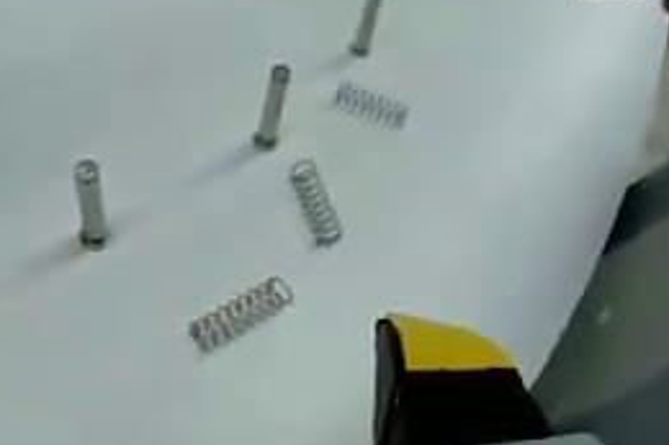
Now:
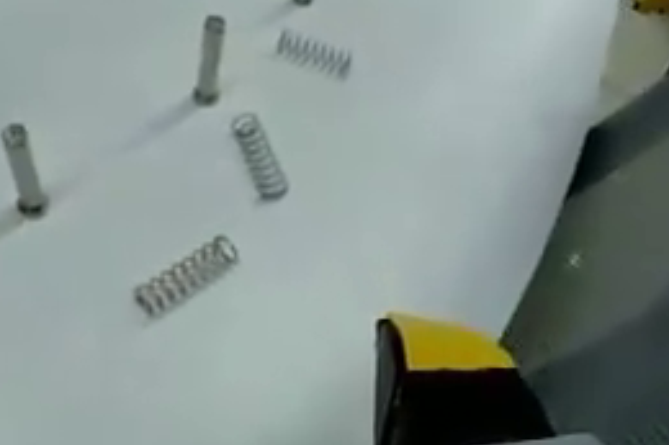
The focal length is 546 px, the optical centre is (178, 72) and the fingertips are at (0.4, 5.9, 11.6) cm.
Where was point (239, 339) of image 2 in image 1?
[287, 376]
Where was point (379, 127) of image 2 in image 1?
[430, 178]
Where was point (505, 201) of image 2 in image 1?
[545, 254]
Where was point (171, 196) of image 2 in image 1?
[229, 237]
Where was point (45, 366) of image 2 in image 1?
[96, 392]
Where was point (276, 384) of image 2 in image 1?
[319, 419]
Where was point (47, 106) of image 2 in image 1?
[111, 142]
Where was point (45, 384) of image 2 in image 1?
[94, 409]
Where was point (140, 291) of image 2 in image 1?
[196, 326]
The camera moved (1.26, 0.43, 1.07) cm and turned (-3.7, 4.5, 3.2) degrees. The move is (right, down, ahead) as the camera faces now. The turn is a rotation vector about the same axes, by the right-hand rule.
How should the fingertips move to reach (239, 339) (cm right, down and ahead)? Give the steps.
Match in image 1: (287, 376)
Lens distortion: too large to triangulate
Depth by eye: about 22.3 cm
Right of the camera: about 2.7 cm
Down from the camera: about 12.0 cm
From the fingertips = (right, down, depth) - fingertips = (2.7, 12.0, 22.3) - (0.4, 5.9, 11.6) = (2.3, 6.1, 10.7) cm
Between the fingers? no
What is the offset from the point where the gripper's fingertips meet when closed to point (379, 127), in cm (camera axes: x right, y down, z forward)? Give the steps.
Match in image 1: (430, 178)
Lens distortion: too large to triangulate
Depth by eye: about 32.3 cm
Right of the camera: about 12.5 cm
Down from the camera: about 3.4 cm
From the fingertips = (right, down, depth) - fingertips = (12.5, 3.4, 32.3) - (0.4, 5.9, 11.6) = (12.1, -2.5, 20.7) cm
Between the fingers? no
